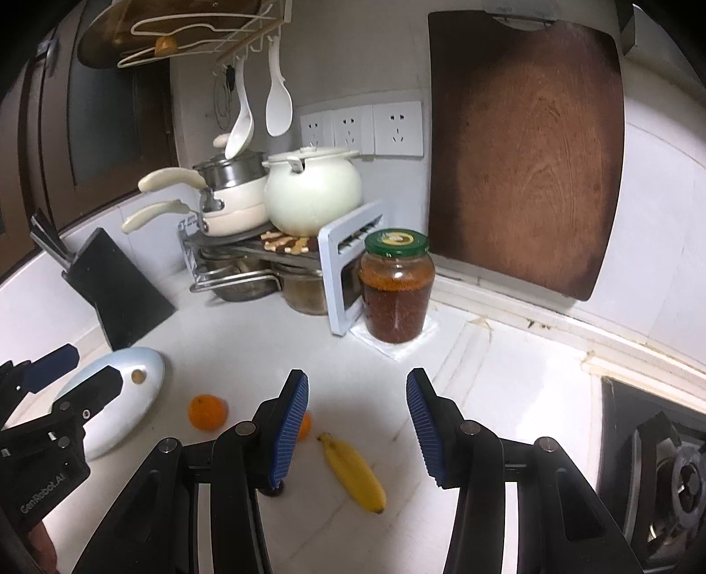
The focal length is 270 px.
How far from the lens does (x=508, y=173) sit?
0.289m

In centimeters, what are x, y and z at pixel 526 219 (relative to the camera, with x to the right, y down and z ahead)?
(22.6, -9.2, 30.0)

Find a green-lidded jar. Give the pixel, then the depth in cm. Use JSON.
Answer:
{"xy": [396, 287], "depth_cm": 32.6}

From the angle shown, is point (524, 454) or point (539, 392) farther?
point (539, 392)

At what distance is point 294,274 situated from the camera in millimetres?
405

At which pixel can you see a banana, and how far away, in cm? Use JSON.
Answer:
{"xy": [353, 471], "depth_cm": 20.5}

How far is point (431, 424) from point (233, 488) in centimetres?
6.2

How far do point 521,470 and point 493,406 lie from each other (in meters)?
0.260

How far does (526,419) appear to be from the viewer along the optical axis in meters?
0.249

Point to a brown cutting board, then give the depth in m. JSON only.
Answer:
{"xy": [526, 149], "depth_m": 0.259}

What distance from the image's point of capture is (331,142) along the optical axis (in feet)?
1.470

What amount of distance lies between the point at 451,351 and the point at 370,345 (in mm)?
117

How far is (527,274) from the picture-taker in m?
0.328

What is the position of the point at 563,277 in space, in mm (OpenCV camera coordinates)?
(285, -18, 293)

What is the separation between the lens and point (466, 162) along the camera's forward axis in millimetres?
319

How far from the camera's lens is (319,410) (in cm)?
29.6

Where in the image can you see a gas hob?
[664,465]

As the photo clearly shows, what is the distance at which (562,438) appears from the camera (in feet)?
0.696

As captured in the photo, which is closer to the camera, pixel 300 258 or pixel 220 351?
pixel 300 258

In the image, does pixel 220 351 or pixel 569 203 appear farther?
pixel 220 351

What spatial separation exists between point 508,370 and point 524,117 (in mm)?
333
